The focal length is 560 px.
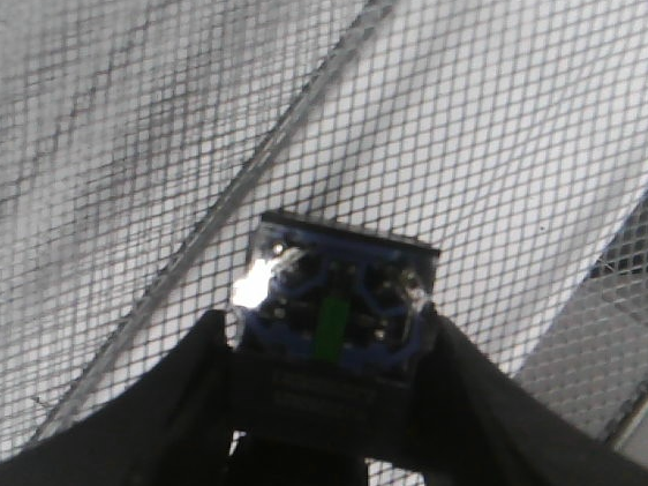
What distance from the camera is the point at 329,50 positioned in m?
0.21

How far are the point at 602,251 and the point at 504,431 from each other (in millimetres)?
180

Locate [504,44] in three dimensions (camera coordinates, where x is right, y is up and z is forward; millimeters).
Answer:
(71, 78, 221)

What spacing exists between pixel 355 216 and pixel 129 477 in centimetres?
16.3

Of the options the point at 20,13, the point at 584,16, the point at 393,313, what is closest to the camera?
the point at 393,313

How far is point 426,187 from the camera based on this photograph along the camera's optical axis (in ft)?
0.73

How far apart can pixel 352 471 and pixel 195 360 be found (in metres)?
0.04

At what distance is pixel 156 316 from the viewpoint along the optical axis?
217 mm

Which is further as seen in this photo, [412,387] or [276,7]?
[276,7]

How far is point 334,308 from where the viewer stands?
106mm

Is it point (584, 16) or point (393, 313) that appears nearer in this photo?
point (393, 313)

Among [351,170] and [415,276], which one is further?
[351,170]

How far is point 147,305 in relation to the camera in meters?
0.22

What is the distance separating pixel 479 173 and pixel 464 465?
0.505 ft

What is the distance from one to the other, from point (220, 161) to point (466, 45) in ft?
0.35

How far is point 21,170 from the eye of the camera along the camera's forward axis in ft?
0.68

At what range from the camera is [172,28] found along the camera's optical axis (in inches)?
8.17

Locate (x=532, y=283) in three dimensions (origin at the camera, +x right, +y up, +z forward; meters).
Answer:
(0.084, -0.016, 0.229)

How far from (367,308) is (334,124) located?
4.92 inches

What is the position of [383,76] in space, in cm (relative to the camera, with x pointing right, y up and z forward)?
(2.3, 6.4, 21.8)

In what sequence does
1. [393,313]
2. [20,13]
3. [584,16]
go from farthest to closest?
[584,16] → [20,13] → [393,313]

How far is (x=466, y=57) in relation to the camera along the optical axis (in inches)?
8.67

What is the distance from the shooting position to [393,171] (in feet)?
0.72
